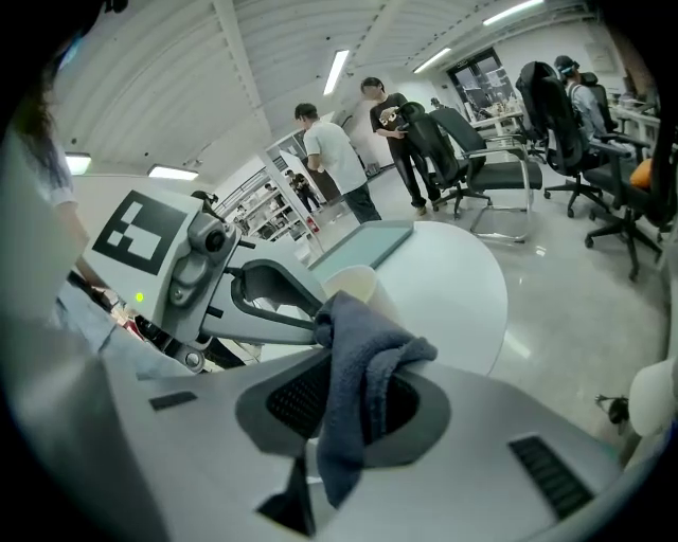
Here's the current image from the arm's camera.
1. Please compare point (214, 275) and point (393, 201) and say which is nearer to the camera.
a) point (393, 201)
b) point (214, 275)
b)
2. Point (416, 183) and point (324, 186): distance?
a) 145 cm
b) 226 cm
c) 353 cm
c)
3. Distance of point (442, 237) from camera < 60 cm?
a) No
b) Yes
b)
